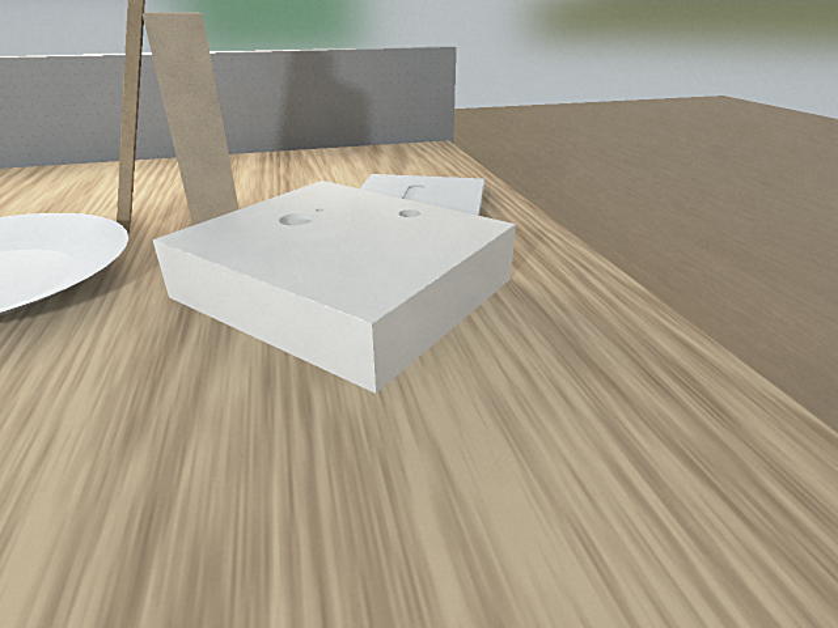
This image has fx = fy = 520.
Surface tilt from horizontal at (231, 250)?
0°.
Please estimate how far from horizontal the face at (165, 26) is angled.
90°.
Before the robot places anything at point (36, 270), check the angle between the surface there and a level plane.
0°.
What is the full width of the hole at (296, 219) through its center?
3 centimeters.
